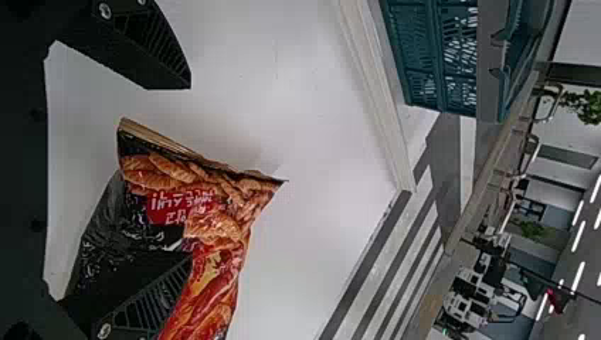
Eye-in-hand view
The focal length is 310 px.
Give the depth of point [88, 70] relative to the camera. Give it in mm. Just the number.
200

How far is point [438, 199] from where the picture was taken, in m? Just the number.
4.24

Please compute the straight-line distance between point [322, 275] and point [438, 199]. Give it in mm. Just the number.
4127

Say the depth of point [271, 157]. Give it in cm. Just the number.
35

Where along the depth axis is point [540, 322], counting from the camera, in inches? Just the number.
407

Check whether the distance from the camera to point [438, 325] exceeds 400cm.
Yes

